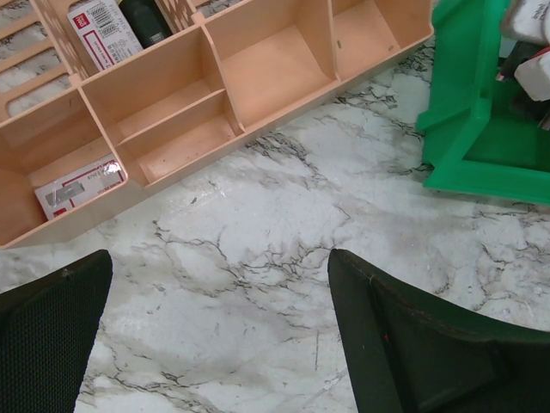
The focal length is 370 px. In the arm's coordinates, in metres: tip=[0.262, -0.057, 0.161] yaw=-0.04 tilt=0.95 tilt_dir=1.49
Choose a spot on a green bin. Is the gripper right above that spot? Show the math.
Green bin: pixel (511, 172)
Going straight down, the gripper lands at: (216, 247)
Offset right in the image ~ 0.215 m
Offset up in the image ~ 0.056 m
Image right, in the arm's axes = (cos(yaw), sin(yaw)) = (cos(-0.04), sin(-0.04)) = (0.999, -0.040)
Image up, in the arm's axes = (-sin(yaw), cos(yaw)) = (0.040, 0.999)
Move = offset right * image right + offset up * image up = 0.215 * (0.999, -0.040) + 0.056 * (0.040, 0.999) = (0.217, 0.047) m
New position = tip + move = (0.262, -0.057) + (0.217, 0.047) = (0.479, -0.010) m
Distance to move = sqrt(0.217**2 + 0.047**2) = 0.222 m
Lined up (within 0.02 m)? 0.222 >= 0.02, so no
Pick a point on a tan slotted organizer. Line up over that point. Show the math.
Tan slotted organizer: pixel (253, 64)
Going straight down, the gripper lands at: (216, 247)
Offset right in the image ~ 0.027 m
Offset up in the image ~ 0.139 m
Image right, in the arm's axes = (cos(yaw), sin(yaw)) = (cos(-0.04), sin(-0.04)) = (0.999, -0.040)
Image up, in the arm's axes = (-sin(yaw), cos(yaw)) = (0.040, 0.999)
Move = offset right * image right + offset up * image up = 0.027 * (0.999, -0.040) + 0.139 * (0.040, 0.999) = (0.033, 0.138) m
New position = tip + move = (0.262, -0.057) + (0.033, 0.138) = (0.295, 0.081) m
Distance to move = sqrt(0.033**2 + 0.138**2) = 0.142 m
Already lined up (within 0.02 m)? 0.142 >= 0.02, so no
